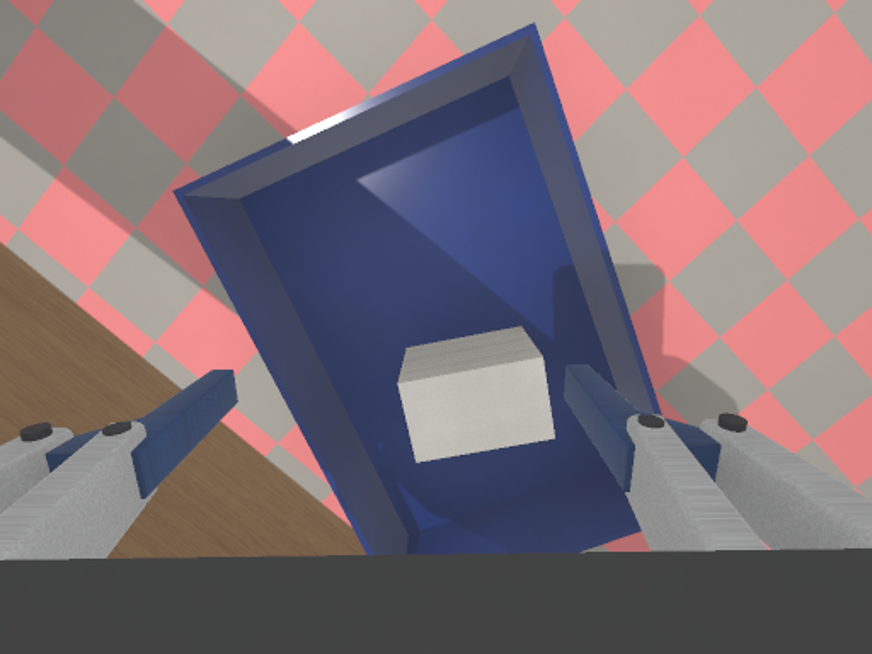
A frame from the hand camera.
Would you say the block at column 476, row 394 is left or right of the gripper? Right!
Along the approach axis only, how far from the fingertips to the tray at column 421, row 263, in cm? Still 7cm.
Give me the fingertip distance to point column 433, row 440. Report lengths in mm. Looks like 41mm.
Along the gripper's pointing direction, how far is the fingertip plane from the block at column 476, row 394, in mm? The block at column 476, row 394: 25mm.
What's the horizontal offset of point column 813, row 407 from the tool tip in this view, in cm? 17cm to the right, roughly.
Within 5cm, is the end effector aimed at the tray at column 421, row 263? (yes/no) yes
